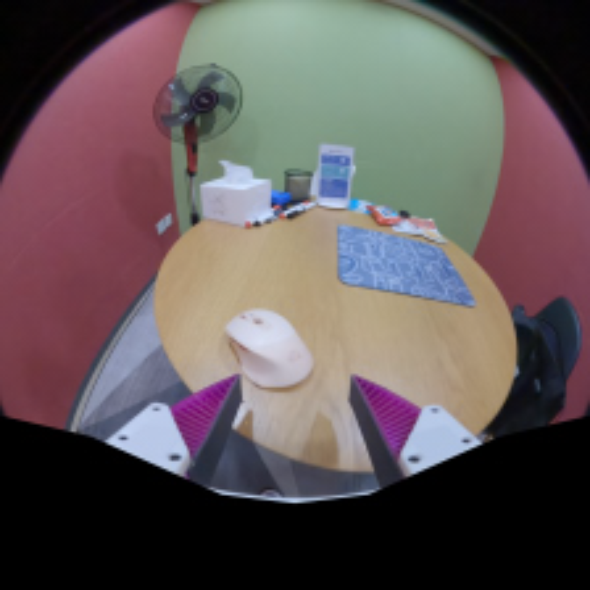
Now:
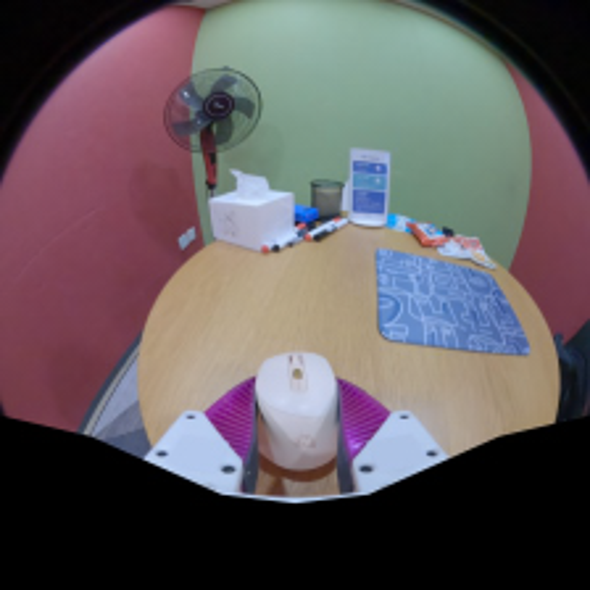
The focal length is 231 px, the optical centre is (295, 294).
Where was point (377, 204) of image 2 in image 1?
[341, 190]
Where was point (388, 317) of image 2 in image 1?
[346, 270]
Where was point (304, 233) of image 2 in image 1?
[279, 212]
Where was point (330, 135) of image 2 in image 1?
[303, 128]
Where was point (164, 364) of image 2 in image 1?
[177, 305]
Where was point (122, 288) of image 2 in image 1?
[106, 272]
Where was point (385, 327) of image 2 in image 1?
[344, 276]
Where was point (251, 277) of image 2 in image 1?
[239, 245]
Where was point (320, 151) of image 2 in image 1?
[292, 143]
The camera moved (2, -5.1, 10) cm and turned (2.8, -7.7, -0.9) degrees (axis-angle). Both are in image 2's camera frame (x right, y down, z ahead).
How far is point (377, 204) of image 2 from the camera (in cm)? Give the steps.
In image 1: (341, 190)
Lens distortion: too large to triangulate
Estimated depth ≈ 52.6 cm
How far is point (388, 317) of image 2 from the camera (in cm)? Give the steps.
In image 1: (346, 270)
Lens distortion: too large to triangulate
Estimated depth ≈ 28.7 cm
